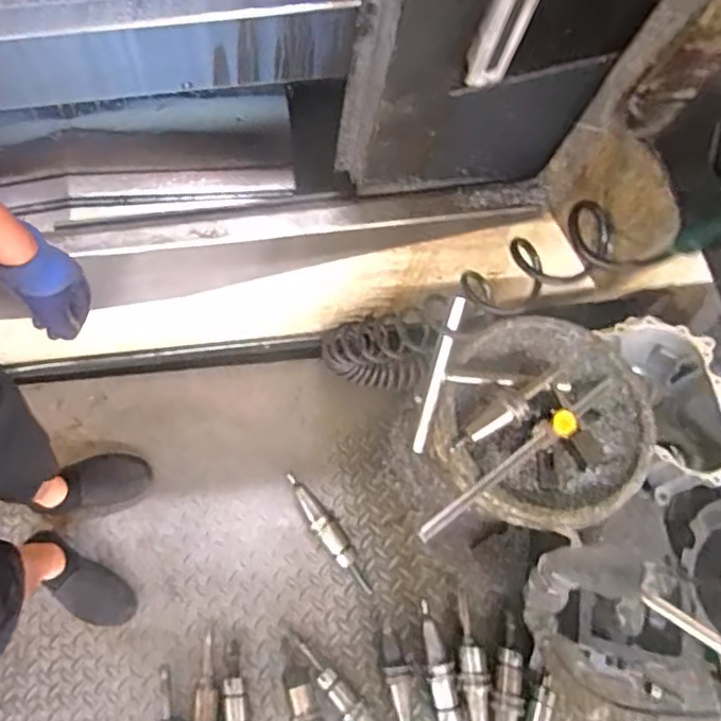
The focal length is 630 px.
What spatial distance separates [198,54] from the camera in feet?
3.280

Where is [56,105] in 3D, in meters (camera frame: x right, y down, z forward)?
(-0.557, -0.468, 1.043)

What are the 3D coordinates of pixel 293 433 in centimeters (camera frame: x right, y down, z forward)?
(-14.3, 14.1, 125.8)

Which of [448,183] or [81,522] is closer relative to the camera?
[448,183]

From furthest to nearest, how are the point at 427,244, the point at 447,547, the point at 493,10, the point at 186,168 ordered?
the point at 447,547 > the point at 186,168 > the point at 427,244 > the point at 493,10

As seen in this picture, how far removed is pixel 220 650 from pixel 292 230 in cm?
76.0

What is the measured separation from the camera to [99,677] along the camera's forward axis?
3.551ft

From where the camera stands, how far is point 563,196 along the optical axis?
2.840 ft

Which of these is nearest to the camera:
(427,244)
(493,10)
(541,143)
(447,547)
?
(493,10)

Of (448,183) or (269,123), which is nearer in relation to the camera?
(448,183)

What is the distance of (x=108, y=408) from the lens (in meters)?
1.218

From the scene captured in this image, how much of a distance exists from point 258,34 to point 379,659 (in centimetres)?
109.7

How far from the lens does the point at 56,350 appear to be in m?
1.134

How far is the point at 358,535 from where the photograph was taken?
4.022 ft

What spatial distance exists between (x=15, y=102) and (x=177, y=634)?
39.06 inches

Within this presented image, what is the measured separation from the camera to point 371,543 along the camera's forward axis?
1.226m

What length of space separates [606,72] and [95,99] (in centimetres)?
81.7

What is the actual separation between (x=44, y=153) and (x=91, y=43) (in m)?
0.234

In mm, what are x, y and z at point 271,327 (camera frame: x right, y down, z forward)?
(-180, -67, 1201)

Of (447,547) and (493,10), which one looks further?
(447,547)

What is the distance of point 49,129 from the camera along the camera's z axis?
1.061m

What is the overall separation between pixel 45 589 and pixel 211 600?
0.308m

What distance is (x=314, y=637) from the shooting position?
115.6cm
